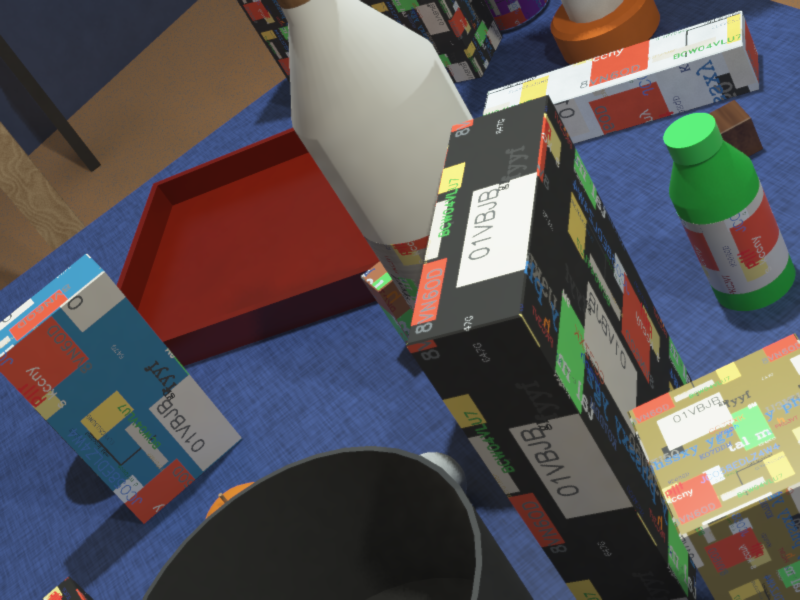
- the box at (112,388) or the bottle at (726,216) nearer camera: the bottle
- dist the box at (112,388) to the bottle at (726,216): 41.0 cm
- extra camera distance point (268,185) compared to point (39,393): 33.9 cm
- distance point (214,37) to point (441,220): 330.9 cm
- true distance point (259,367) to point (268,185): 24.8 cm
